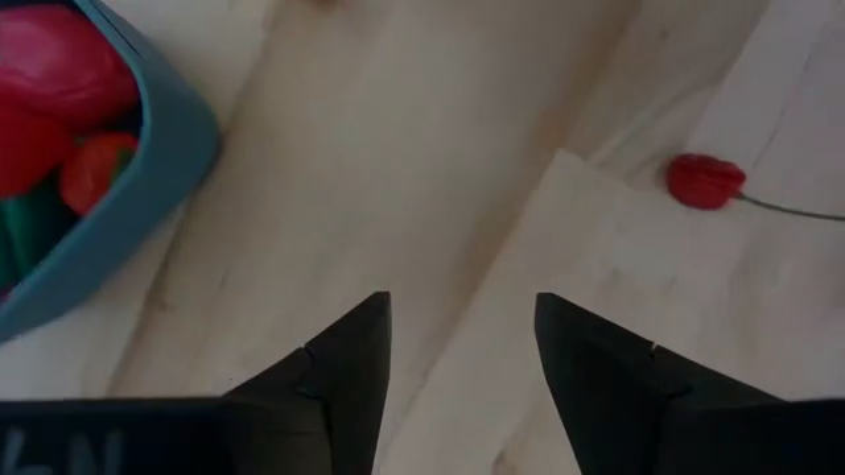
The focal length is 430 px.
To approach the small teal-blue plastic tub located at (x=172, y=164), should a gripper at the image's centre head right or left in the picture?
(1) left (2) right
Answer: 1
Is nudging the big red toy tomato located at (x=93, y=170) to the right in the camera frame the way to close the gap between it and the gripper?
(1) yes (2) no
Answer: 1
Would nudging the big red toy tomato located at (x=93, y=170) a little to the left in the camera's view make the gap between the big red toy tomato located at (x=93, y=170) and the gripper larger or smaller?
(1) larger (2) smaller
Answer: 1
